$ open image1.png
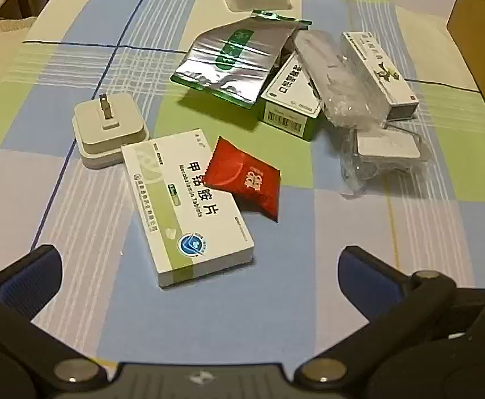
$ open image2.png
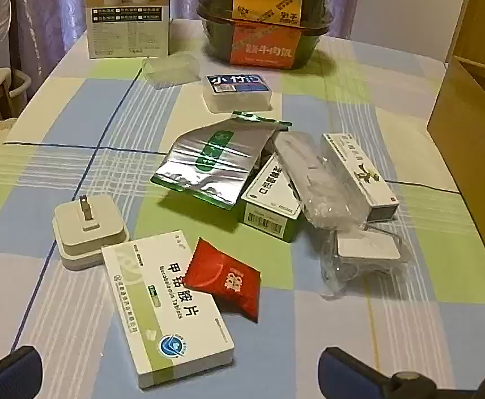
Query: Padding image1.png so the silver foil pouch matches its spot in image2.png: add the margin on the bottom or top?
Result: Top
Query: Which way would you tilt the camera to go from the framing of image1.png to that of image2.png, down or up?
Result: Up
